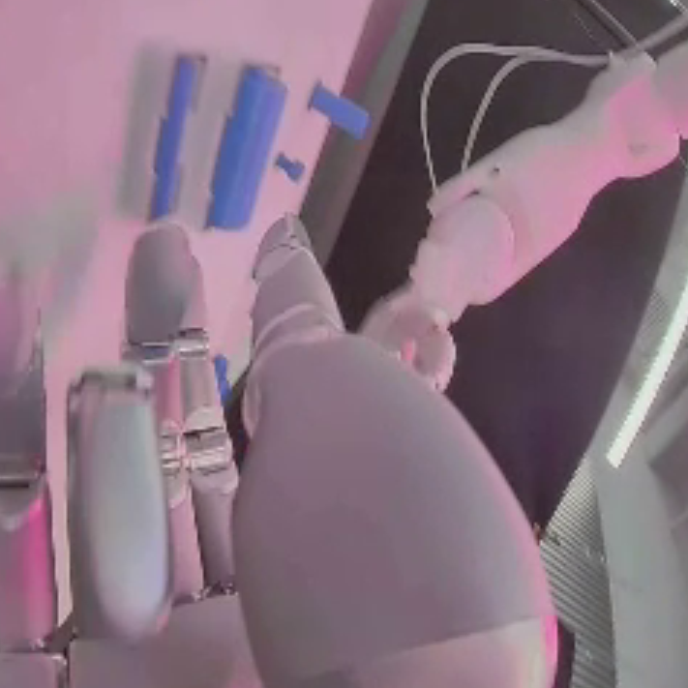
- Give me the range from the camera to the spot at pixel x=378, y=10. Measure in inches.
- 13.5 inches
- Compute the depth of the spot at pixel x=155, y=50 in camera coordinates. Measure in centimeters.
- 10.6 centimeters
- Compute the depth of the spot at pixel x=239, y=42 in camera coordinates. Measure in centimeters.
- 15.1 centimeters
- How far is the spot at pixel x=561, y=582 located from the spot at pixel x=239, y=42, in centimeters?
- 183.2 centimeters
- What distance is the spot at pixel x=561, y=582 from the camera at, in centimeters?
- 141.9 centimeters
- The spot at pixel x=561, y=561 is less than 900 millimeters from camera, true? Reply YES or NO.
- NO
